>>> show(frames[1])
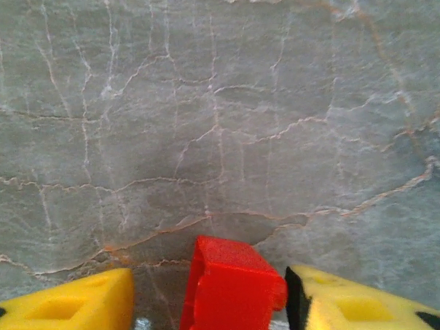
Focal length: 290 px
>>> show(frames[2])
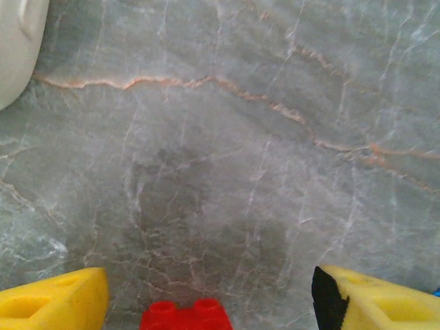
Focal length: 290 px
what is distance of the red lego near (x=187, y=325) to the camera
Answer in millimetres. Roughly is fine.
94 mm

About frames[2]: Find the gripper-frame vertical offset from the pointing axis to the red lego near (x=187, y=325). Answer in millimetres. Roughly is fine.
13 mm down

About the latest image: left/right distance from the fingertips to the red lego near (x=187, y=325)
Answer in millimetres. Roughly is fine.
6 mm to the left

